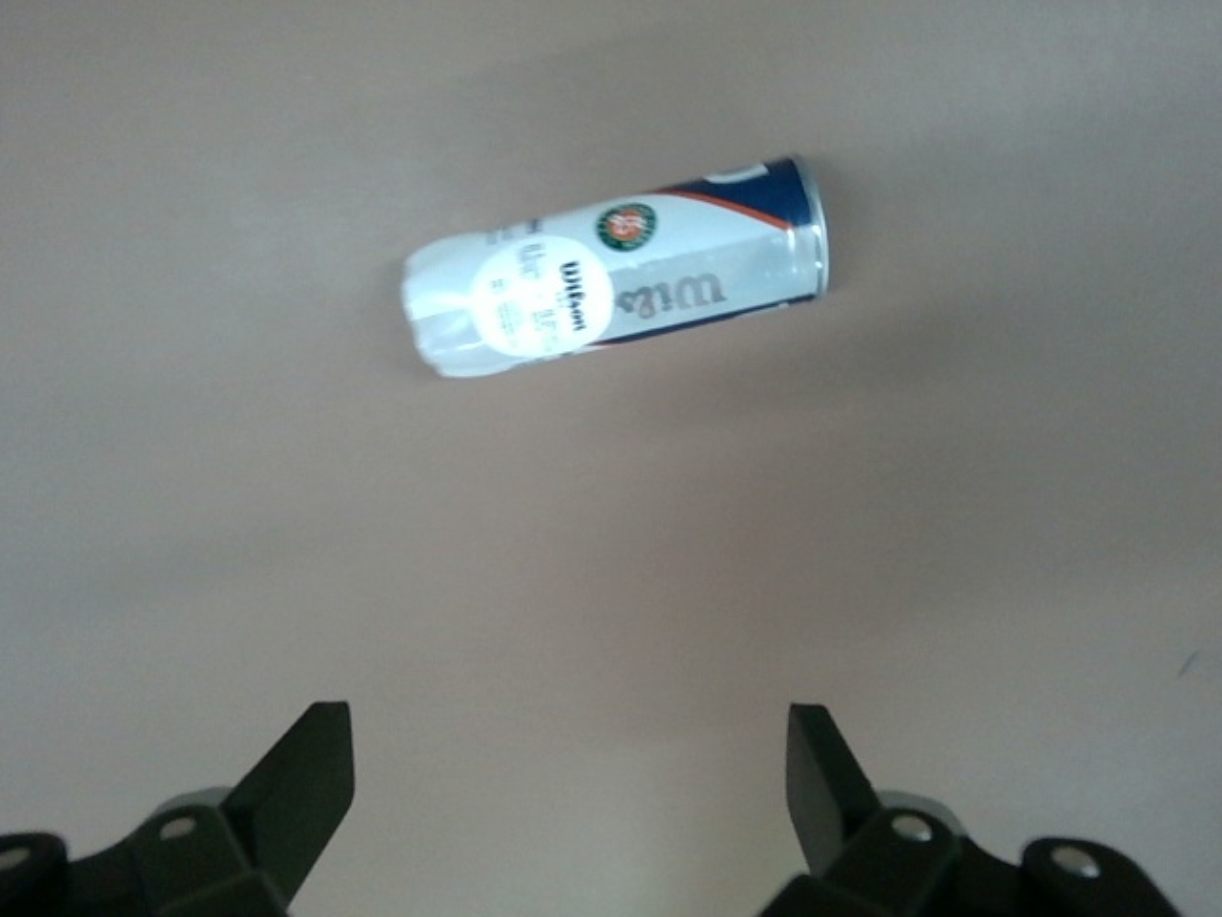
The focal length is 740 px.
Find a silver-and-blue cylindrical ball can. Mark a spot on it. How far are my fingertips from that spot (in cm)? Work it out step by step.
Where the fingertips would meet: at (570, 746), depth ≈ 16.4 cm
Silver-and-blue cylindrical ball can: at (615, 276), depth ≈ 36.2 cm
Ahead = object depth - fingertip depth = 36.2 - 16.4 = 19.8 cm
Right of the fingertips ≈ 1.0 cm
Down from the fingertips ≈ -15.5 cm
Total distance = √(ahead² + right² + down²) = √(19.8² + 1.0² + (-15.5)²) = 25.2 cm
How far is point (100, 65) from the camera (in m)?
0.397
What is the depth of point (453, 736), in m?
0.536
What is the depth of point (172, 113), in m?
0.404
